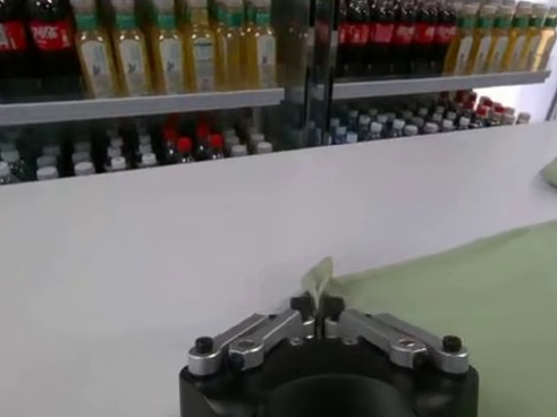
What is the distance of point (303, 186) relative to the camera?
1.162 ft

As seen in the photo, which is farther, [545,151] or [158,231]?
[545,151]

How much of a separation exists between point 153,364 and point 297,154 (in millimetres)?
274

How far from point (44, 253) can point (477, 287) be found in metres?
0.294

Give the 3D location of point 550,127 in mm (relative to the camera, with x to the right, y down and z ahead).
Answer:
(402, -120, 534)

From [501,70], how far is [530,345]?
4.054 feet

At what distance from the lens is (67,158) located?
0.941m

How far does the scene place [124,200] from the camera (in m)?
0.322

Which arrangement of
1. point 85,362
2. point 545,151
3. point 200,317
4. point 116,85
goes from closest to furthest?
point 85,362 → point 200,317 → point 545,151 → point 116,85

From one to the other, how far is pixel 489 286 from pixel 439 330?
61 mm

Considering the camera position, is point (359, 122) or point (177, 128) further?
point (359, 122)

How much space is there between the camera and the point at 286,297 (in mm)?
233

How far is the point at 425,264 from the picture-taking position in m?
0.262

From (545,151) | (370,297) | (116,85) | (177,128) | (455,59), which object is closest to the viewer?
(370,297)

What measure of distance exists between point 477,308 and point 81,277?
252mm

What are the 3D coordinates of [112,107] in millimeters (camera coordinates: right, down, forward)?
(-344, -211, 794)

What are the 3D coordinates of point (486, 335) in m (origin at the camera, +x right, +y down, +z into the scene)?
(0.121, 0.074, 0.210)

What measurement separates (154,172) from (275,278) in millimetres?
184

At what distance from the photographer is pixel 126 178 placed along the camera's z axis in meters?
0.352

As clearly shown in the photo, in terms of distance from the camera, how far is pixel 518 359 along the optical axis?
196 mm

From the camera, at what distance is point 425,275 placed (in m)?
0.252

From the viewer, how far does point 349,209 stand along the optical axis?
323 millimetres

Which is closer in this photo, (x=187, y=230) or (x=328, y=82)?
(x=187, y=230)
